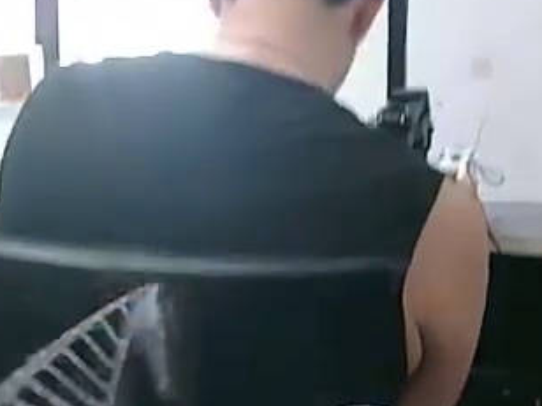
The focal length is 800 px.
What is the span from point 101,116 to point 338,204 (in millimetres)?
224

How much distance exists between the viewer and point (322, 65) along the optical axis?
2.611ft

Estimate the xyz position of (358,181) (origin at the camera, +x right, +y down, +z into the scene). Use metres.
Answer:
(0.072, -0.018, 0.660)

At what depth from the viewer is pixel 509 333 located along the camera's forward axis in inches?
75.11

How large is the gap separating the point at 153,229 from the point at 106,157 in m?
0.08

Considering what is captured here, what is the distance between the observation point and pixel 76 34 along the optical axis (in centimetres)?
251.4

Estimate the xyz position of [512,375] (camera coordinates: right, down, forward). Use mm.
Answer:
(565, 402, 1912)

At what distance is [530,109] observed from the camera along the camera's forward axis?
201.2cm

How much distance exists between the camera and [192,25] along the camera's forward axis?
7.723ft

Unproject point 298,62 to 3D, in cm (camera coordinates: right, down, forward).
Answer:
(2.7, -14.0, 78.4)

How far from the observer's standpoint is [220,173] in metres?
0.67

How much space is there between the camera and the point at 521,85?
201.1cm

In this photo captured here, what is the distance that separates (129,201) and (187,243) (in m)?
0.06

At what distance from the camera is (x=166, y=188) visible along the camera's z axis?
0.67m

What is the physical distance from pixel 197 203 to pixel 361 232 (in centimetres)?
13.7

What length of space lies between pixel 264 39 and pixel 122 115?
175 mm

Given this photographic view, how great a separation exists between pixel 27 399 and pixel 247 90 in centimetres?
61.4

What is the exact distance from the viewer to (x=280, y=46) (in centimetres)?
78.1
